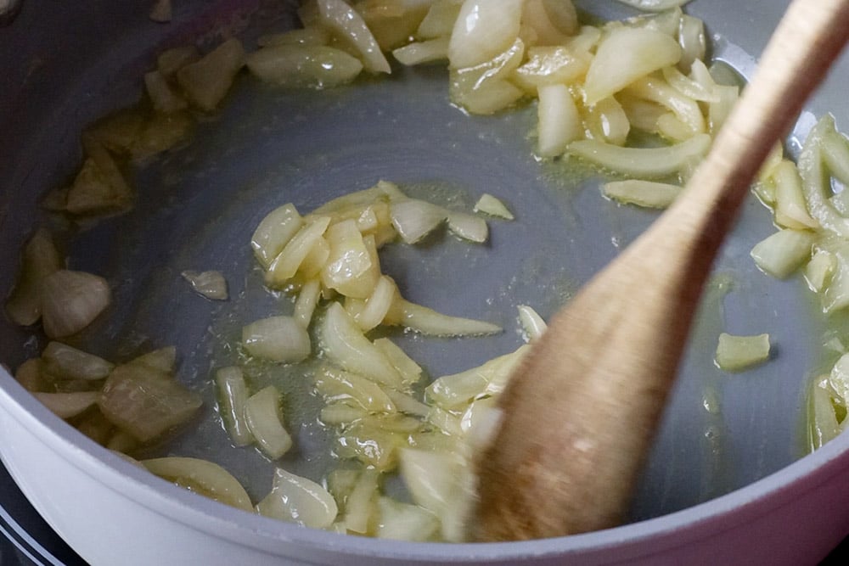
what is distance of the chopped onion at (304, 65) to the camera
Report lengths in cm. I'd estimate 41.5cm.
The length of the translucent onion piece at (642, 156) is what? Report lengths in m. Best guess, 0.037m.
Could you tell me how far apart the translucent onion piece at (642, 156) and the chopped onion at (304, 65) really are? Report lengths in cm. Close to 10.2cm.
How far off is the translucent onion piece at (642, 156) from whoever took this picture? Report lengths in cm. 39.1cm.
